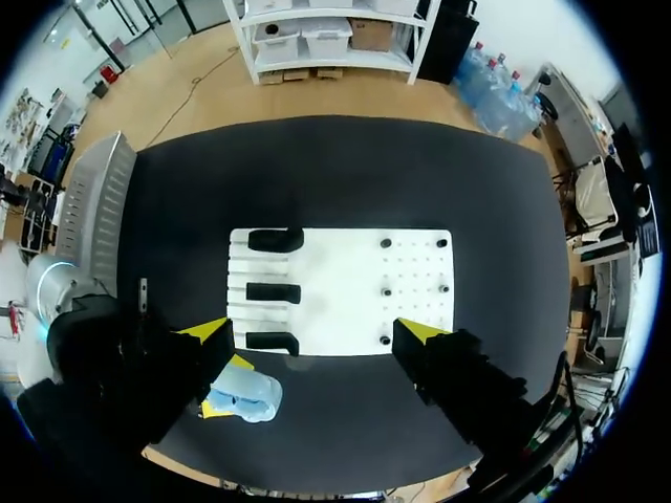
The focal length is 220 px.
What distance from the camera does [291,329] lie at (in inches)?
9.95

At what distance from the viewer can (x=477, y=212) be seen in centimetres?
27.7

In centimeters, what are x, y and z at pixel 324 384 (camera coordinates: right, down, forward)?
(0.3, 18.0, 24.5)

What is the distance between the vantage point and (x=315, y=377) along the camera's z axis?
0.247 m

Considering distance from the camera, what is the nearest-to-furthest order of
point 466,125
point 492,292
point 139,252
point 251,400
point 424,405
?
1. point 251,400
2. point 424,405
3. point 492,292
4. point 139,252
5. point 466,125

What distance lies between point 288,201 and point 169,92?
7.138ft

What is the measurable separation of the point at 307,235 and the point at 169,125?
1.765m

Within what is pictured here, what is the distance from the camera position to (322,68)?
1.183 m

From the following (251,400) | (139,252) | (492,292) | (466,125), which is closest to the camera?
(251,400)

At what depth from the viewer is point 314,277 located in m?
0.263

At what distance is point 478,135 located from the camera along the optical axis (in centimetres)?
30.3

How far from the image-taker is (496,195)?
28.1 centimetres

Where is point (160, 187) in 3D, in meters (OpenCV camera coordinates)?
(-0.279, -0.100, 0.301)

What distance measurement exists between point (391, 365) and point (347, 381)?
61mm

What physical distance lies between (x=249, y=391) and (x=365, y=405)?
8.60 inches

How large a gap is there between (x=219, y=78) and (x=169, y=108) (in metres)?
0.497

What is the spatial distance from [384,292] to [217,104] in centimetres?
167.3

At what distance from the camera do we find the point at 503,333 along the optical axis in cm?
24.2

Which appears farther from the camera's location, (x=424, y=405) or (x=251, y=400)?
(x=424, y=405)

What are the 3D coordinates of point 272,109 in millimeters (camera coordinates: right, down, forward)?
(-318, -860, 1198)

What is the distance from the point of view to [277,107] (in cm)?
120.0

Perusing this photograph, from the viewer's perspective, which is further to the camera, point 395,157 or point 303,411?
point 395,157
